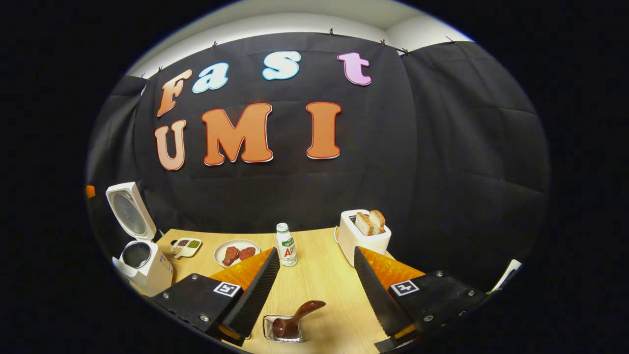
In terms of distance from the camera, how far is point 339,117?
0.71 meters

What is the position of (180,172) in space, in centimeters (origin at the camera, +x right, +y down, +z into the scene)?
(-76.6, -5.3, 64.6)

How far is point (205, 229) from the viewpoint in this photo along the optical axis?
768 millimetres

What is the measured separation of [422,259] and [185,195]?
1.49 metres

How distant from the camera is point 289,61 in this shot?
1.897 ft

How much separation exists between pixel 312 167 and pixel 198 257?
739 mm

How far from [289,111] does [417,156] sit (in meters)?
0.78

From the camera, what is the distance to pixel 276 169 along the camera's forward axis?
2.388ft

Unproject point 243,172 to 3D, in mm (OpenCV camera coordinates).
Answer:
(-348, -45, 707)

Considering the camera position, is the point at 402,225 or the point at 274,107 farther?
the point at 402,225

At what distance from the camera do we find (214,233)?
705 mm

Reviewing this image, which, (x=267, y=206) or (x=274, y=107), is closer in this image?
(x=274, y=107)

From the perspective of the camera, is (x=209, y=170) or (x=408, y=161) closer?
(x=209, y=170)

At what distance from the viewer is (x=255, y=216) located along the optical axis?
2.563ft

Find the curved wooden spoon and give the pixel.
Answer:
[297, 317]

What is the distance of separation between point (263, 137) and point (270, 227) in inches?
20.98

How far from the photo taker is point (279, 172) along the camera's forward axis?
73.5 centimetres

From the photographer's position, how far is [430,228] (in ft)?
2.26
